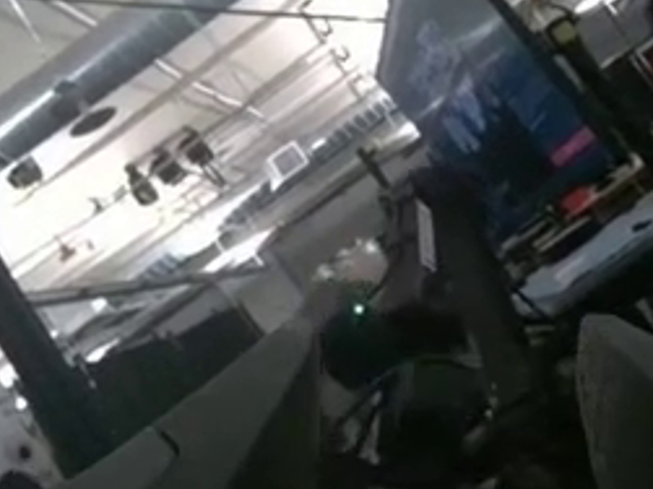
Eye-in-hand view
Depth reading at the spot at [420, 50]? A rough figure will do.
1.4 m

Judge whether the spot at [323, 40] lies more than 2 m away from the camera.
yes

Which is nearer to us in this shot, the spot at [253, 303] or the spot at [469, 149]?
the spot at [469, 149]

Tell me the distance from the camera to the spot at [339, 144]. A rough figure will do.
4.7 m

